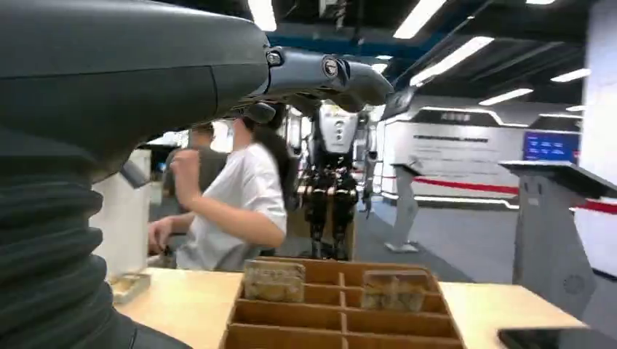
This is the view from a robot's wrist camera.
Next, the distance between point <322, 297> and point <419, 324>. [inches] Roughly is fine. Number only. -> 3
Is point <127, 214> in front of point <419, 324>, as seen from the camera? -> No
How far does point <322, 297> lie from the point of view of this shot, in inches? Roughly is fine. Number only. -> 11
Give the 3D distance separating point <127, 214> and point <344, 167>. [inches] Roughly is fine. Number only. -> 70
